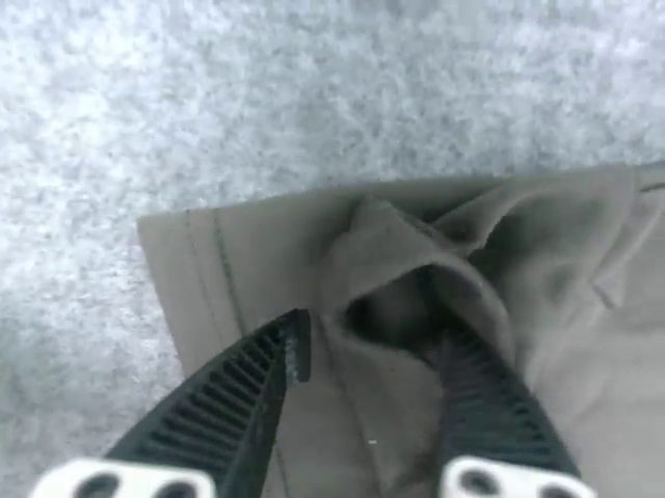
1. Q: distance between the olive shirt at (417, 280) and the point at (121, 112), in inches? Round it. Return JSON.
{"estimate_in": 3}
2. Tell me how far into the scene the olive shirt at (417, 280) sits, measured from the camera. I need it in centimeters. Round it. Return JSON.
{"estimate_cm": 12}
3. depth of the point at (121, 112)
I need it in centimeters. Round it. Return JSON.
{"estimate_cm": 11}
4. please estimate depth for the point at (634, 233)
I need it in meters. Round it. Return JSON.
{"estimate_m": 0.12}
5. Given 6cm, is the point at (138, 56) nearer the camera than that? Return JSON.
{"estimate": false}
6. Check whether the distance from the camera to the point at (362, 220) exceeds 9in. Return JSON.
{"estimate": false}
